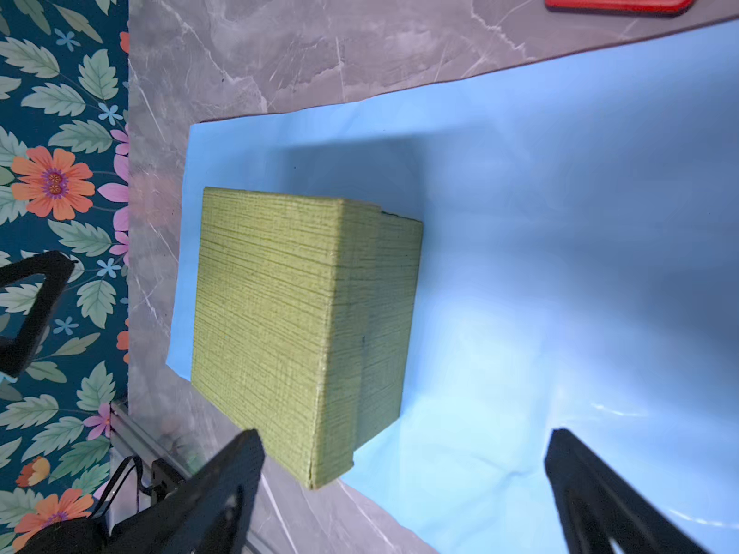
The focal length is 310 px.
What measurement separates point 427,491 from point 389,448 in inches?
1.37

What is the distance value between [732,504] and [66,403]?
0.805 m

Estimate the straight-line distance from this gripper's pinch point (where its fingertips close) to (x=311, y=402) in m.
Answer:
0.066

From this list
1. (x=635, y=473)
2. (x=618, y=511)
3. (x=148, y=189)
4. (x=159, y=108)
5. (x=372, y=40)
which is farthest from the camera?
(x=148, y=189)

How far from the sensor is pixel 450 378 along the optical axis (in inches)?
7.31

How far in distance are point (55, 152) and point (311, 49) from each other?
1.750ft

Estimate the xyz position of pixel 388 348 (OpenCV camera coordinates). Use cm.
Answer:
(1.3, 4.0, 18.7)

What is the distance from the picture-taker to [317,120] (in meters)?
0.255

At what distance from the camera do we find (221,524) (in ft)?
0.282

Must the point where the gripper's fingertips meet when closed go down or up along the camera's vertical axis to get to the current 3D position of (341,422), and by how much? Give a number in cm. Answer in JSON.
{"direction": "down", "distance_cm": 2.0}

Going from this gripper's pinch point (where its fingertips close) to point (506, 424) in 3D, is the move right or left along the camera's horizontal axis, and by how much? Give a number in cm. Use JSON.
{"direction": "right", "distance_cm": 6.6}

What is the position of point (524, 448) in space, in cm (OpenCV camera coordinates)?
(8.3, 8.6, 15.9)

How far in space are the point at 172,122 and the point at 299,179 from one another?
0.929 ft

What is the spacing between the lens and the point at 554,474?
87mm

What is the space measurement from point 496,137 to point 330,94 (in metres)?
0.144

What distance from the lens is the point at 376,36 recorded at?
214 millimetres

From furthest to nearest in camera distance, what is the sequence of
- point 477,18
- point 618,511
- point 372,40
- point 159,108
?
point 159,108 → point 372,40 → point 477,18 → point 618,511

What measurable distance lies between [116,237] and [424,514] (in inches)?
26.30

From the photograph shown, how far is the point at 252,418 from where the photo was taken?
184mm

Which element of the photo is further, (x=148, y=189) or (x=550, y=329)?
(x=148, y=189)

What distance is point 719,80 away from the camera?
0.105 m

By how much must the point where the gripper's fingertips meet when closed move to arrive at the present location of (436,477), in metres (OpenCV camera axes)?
(0.033, 0.071, 0.099)

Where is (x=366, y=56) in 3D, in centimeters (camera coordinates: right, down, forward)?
(-0.1, -15.0, 22.1)

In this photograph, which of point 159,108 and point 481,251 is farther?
point 159,108

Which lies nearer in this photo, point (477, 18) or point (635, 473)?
point (635, 473)

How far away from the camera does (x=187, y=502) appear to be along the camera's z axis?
0.071 meters

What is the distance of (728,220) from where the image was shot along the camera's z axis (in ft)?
0.346
